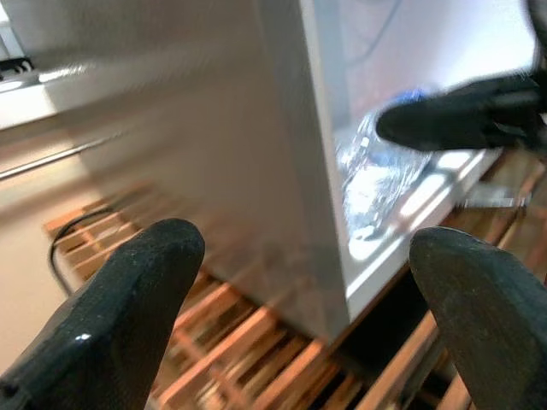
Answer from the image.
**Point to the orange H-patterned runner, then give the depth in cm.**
orange H-patterned runner not found

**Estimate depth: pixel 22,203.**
43.8 centimeters

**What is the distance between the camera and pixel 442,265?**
8.6 centimeters

